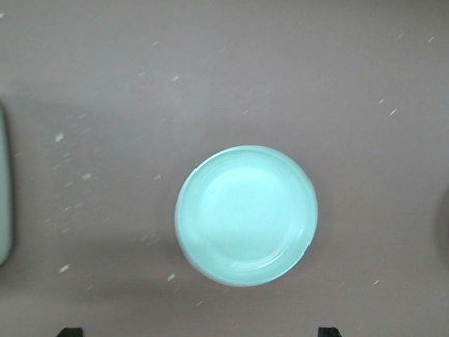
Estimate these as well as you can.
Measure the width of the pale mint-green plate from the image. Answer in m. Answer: Just about 0.204 m.
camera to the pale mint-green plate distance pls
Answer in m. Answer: It's roughly 0.573 m from the lens.
